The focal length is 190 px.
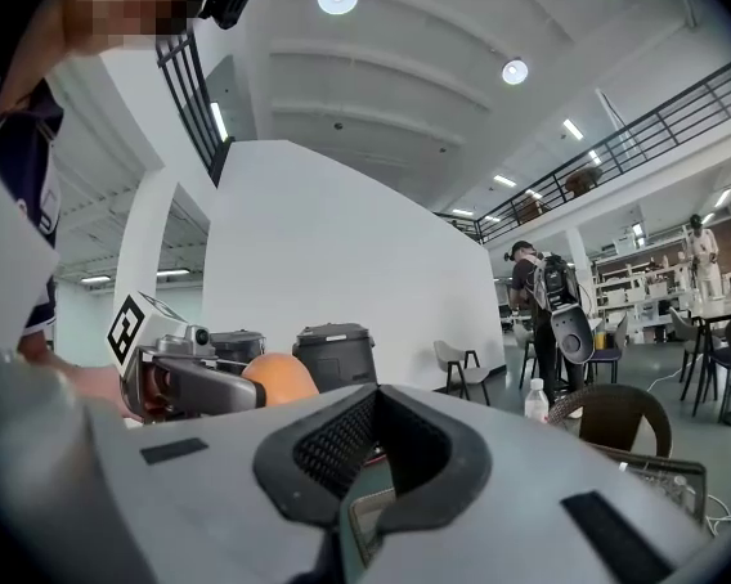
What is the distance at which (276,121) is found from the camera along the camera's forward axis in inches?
127.95

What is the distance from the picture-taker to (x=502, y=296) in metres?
6.224

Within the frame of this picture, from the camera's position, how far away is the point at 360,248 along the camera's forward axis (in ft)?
6.964

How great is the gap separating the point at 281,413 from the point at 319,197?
2.369 metres

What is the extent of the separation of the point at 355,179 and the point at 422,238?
45.36 inches

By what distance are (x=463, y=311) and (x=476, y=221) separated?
3455mm

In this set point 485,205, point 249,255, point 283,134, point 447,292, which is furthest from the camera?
point 485,205

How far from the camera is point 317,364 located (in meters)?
1.208

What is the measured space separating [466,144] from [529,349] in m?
5.339

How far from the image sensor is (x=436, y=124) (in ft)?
11.815

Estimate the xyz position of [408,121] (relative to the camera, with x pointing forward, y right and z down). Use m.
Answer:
(3.579, 0.941, -4.003)

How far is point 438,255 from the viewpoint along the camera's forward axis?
2405mm

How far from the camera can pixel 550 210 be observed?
110.09 inches

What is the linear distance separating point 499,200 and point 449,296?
17.798 feet

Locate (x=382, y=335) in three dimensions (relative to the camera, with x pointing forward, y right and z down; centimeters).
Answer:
(204.5, 18.2, 46.3)

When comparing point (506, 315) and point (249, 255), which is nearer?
point (249, 255)

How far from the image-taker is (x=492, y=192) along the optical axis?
4.955 m

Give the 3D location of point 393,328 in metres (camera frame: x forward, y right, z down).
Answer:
(2.090, 0.299, 0.403)

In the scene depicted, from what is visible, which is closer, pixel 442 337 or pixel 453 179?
pixel 442 337

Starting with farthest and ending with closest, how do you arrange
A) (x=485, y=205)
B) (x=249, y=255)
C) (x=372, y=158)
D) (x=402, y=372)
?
1. (x=485, y=205)
2. (x=372, y=158)
3. (x=402, y=372)
4. (x=249, y=255)

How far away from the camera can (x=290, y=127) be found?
136.01 inches

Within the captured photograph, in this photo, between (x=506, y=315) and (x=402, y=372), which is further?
(x=506, y=315)

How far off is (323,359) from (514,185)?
7.063 m
